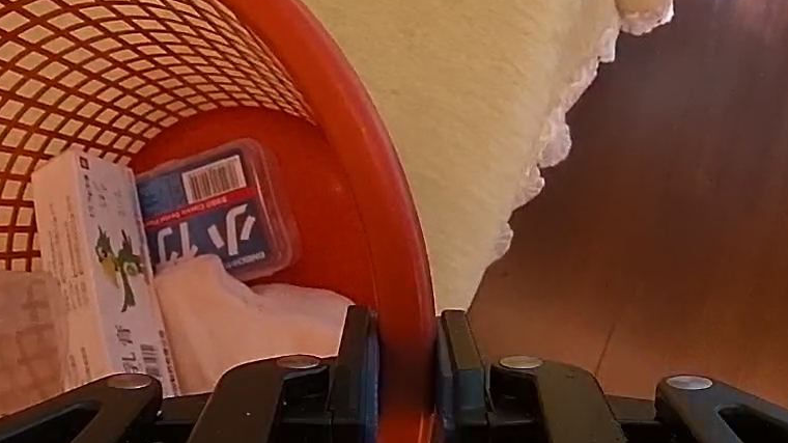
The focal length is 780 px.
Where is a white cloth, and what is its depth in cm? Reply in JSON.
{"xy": [218, 321], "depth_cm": 28.8}
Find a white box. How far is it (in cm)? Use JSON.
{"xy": [91, 237], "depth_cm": 26.4}
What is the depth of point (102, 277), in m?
0.261
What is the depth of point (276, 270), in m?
0.304
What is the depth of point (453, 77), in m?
0.369
